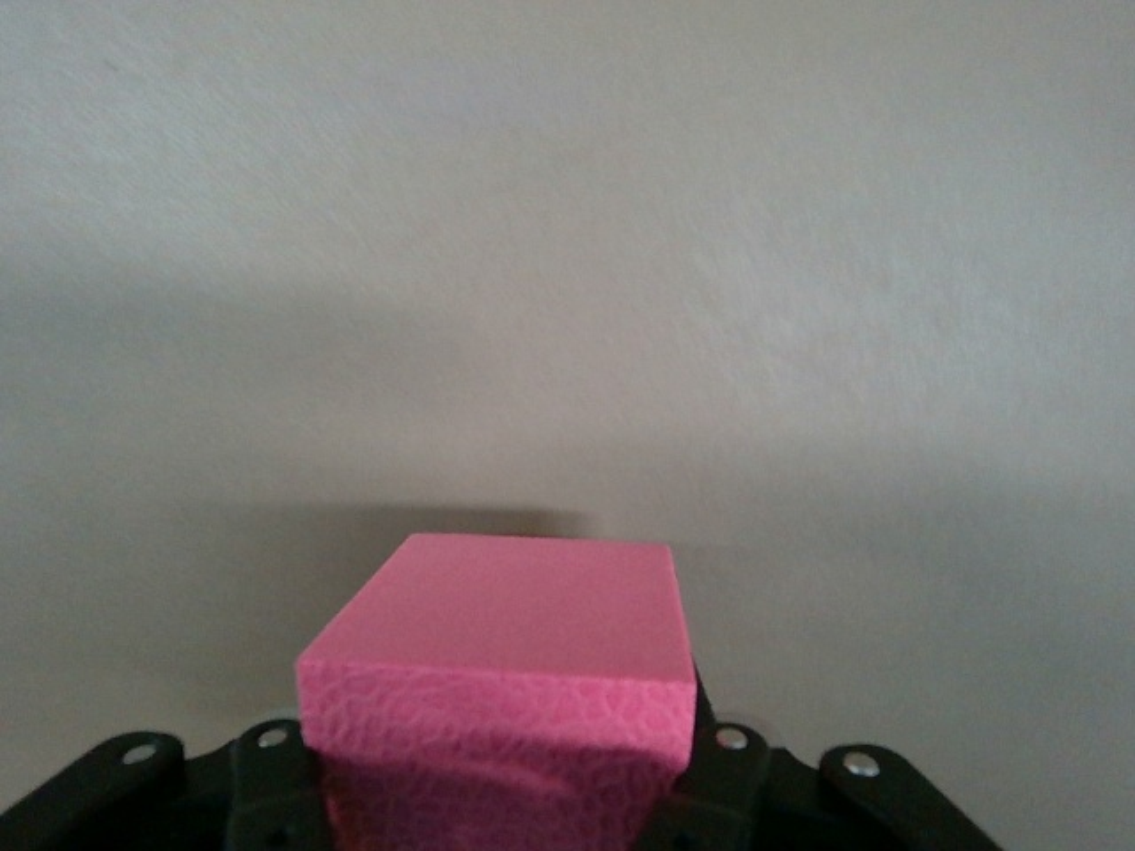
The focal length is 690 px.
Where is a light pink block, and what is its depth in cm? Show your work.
Position in the image: (499, 695)
Endpoints: (300, 693), (694, 693)
Apparent span = 694 - 300 = 394 px
Actual span ~ 6.0 cm
Distance from the camera = focal length * actual span / apparent span = 690 * 6.0 / 394 = 10.5 cm
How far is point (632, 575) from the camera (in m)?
0.139
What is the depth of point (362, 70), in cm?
16.6
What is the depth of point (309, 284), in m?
0.173
